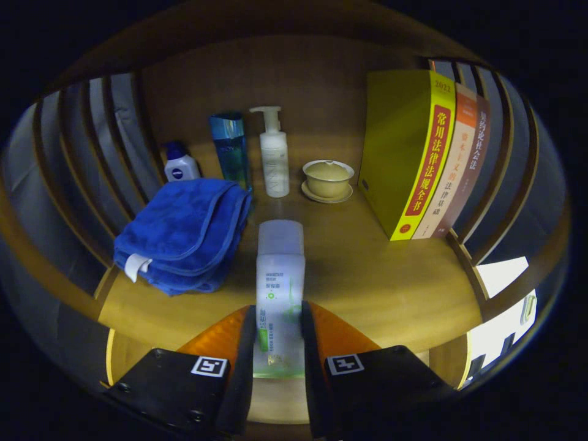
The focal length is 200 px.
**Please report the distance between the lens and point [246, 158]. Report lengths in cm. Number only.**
33.4

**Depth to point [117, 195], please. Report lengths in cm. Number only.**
25.0

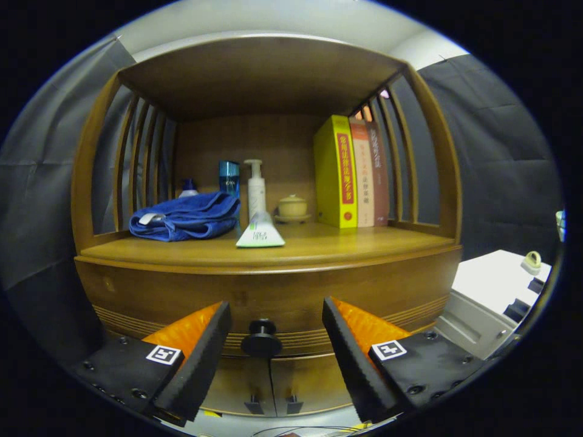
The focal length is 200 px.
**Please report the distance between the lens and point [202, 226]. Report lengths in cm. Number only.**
29.8

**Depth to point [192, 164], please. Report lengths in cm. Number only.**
53.4

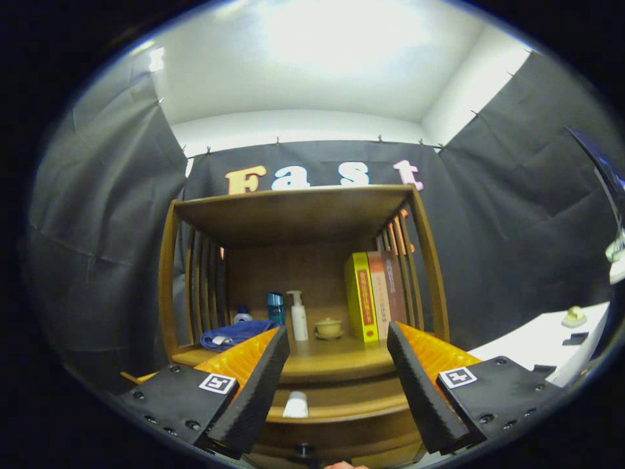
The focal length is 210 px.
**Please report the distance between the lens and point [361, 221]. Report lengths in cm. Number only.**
61.9

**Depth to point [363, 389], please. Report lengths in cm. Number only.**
26.6

